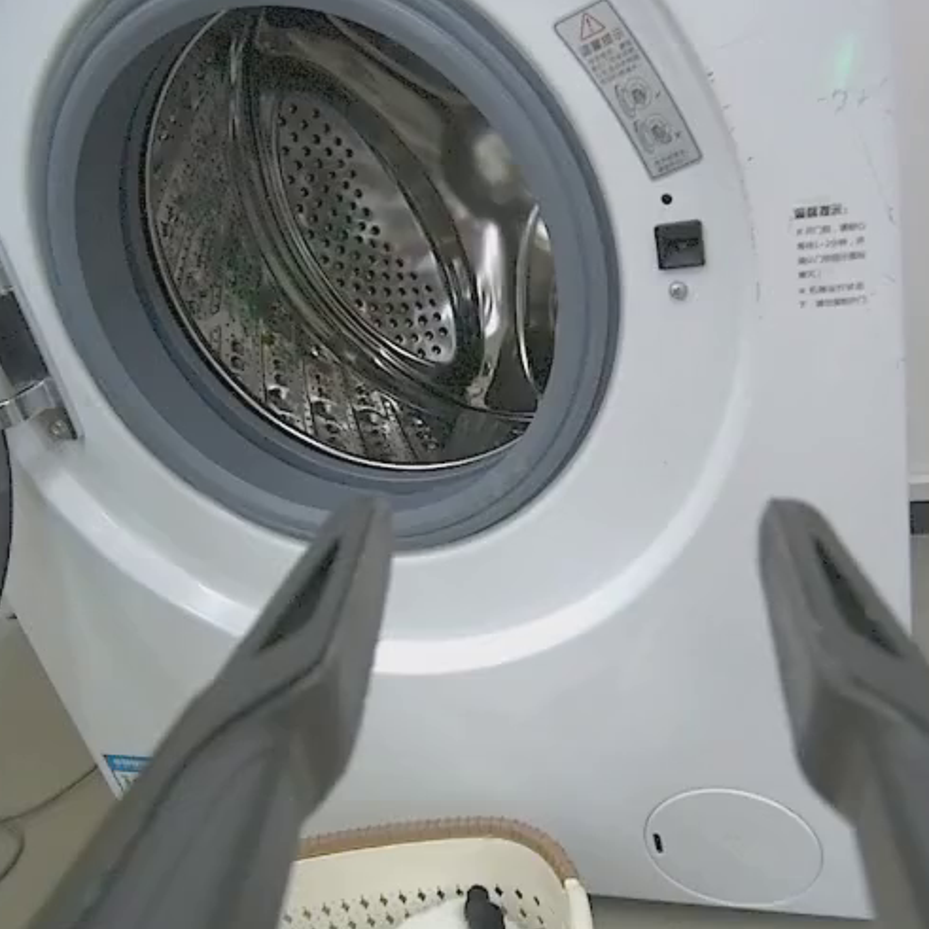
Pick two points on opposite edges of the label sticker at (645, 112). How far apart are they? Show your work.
Actual size ≈ 8.0 cm
Edges: (580, 10), (682, 168)
Size in pixels = sqrt((682 - 580)^2 + (168 - 10)^2) = 188 px
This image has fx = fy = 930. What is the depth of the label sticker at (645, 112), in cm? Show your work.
Distance = focal length * actual size / size in pixels = 930 * 8.0 / 188 = 39.6 cm
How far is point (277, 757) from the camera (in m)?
0.08
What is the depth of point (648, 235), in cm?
43.9
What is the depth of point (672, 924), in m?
0.65
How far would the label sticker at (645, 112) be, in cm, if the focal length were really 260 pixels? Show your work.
Distance = focal length * actual size / size in pixels = 260 * 8.0 / 188 = 11.1 cm
